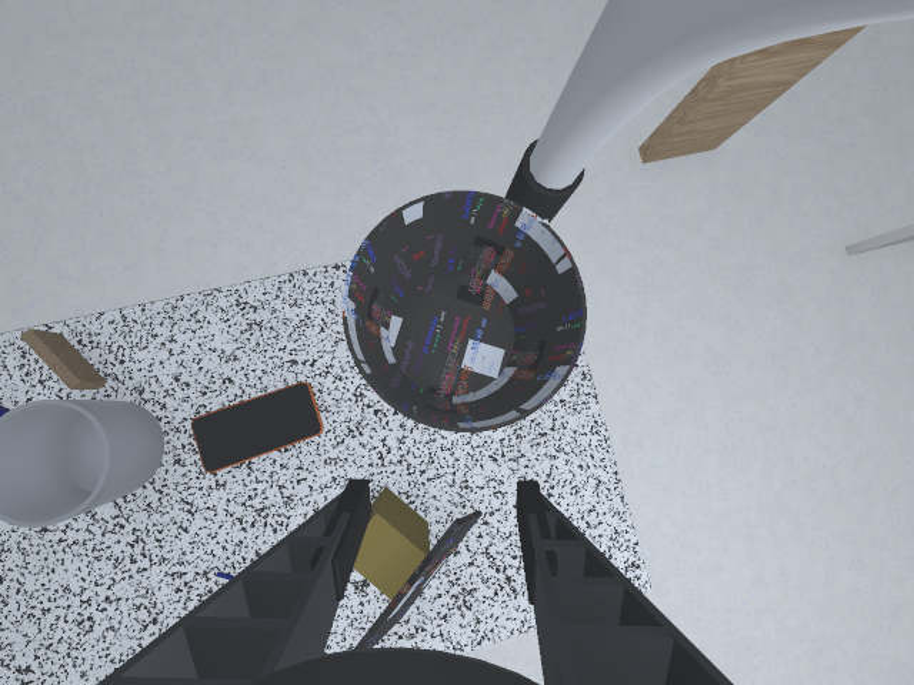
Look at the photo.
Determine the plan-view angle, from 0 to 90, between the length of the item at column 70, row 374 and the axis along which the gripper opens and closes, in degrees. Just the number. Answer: 46
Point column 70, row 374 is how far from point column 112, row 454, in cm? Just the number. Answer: 12.7
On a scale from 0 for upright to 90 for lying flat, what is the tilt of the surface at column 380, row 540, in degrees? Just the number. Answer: 90
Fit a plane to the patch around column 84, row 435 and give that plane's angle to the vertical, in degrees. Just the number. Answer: 90
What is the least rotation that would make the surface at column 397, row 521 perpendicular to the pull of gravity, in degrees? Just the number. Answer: 89
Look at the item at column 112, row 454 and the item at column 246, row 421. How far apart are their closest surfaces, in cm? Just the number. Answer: 3.6
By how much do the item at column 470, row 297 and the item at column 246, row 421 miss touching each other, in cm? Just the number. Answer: 10.4
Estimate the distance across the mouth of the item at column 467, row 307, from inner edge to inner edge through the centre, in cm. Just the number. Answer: 21.8
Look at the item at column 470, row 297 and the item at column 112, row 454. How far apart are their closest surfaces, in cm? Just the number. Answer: 26.7
